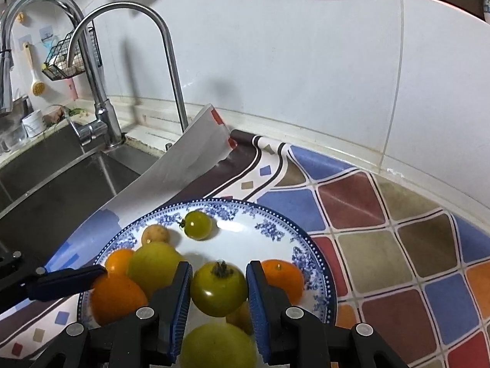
If the fingers spread to 13 mm, is the small green tomato located at <198, 224> narrow enough for them?
Answer: no
Up or down in the image: which way must the orange located at <283, 280> move to reach the larger yellow-green fruit located at <217, 357>?
Answer: down
Relative to the photo, should the small green tomato located at <198, 224> be pushed down or up so it arrives at the orange located at <283, 280>?
Answer: down
which direction in depth does the small tan fruit located at <156, 235> travel to get to the sink located at <61, 189>: farther from the camera or closer to it?
Answer: farther
If we moved the sink located at <61, 189> instead of the camera, which way sideways would it need to go to be horizontally centred in the photo?
Answer: right
To place the small tan fruit located at <156, 235> at the larger yellow-green fruit located at <217, 357>, would a person move it down or up in the picture?
Answer: down
Seen in the photo, is the orange located at <283, 280> positioned left or right of the small tan fruit located at <156, 235>?
Answer: right
